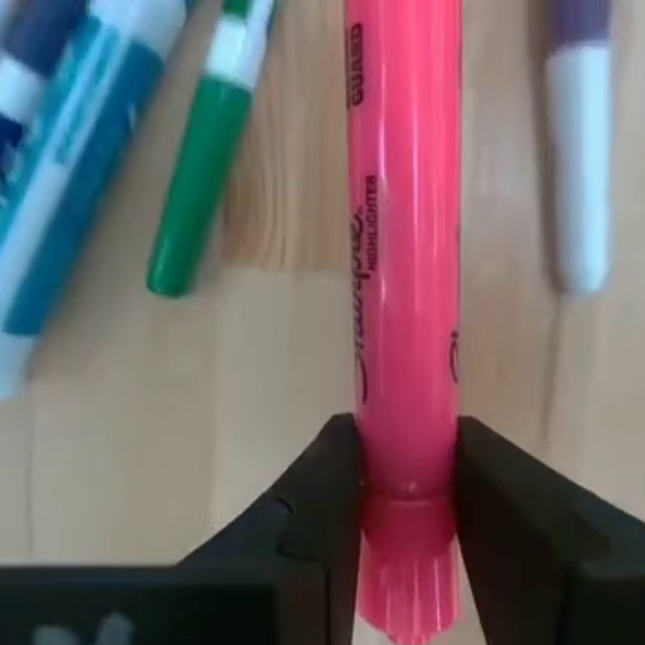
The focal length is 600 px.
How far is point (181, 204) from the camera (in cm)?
12.5
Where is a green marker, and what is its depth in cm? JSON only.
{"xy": [221, 109], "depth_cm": 12.2}
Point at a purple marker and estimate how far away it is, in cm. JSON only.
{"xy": [579, 57], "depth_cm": 12.0}
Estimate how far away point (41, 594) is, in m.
0.035
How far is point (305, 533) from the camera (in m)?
0.064
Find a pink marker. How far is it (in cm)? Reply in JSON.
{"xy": [401, 33], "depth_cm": 8.4}
